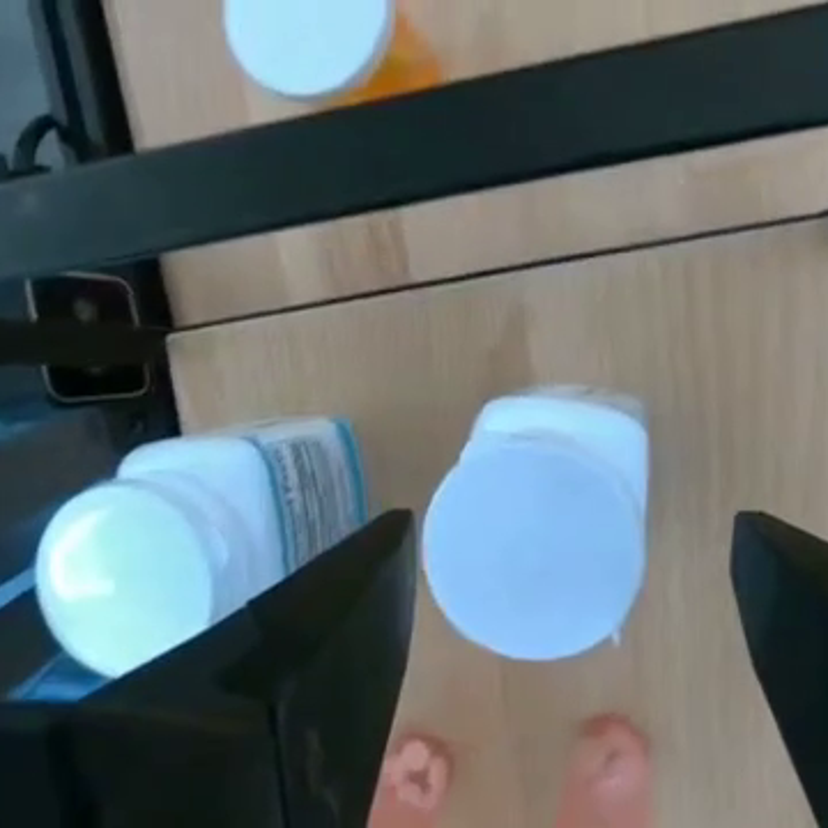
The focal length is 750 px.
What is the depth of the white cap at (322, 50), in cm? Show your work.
True size ~ 4.0 cm
Edge pixels: (233, 50), (385, 50)
Size in the image = 385 - 233 = 152 px
Distance = focal length * true size / size in the image = 750 * 4.0 / 152 = 19.7 cm
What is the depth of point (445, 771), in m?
0.223
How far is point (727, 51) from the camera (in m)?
0.069
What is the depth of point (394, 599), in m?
0.087
